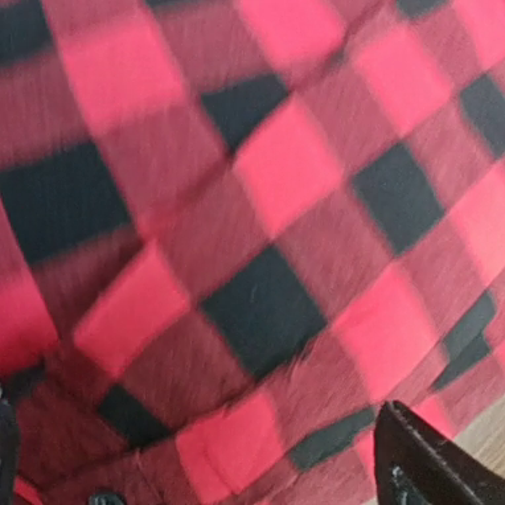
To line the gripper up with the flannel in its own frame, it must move 3.6 centimeters up.
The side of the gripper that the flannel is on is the right.
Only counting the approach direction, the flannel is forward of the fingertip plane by 9.0 centimeters.
